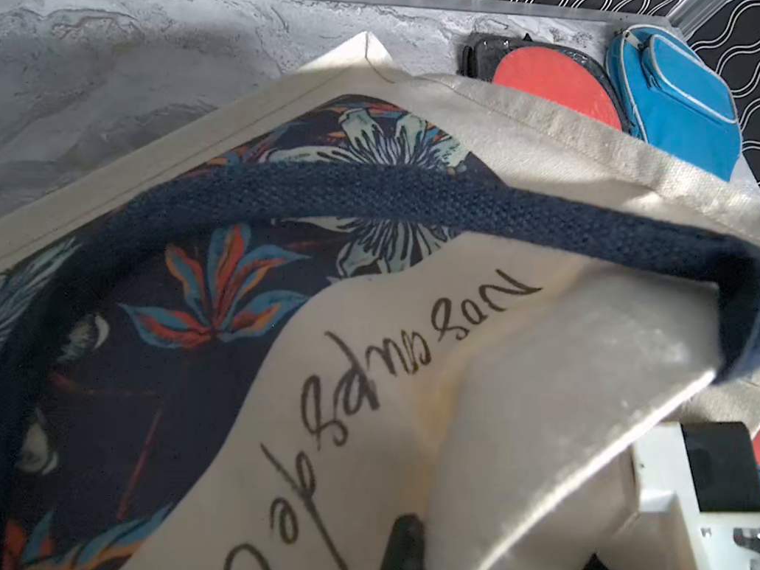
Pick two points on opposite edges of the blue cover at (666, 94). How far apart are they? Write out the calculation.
Physical size ≈ 20.0 cm
Opposite edges: (613, 42), (735, 162)
Size in pixels = sqrt((735 - 613)^2 + (162 - 42)^2) = 171 px
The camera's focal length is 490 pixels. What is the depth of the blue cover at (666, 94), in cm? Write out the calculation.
Distance = focal length * physical size / size in pixels = 490 * 20.0 / 171 = 57.3 cm
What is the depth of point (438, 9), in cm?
49.7
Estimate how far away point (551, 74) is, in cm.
51.4
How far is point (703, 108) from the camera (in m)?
0.593
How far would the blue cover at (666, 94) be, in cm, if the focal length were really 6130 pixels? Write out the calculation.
Distance = focal length * physical size / size in pixels = 6130 * 20.0 / 171 = 717.0 cm
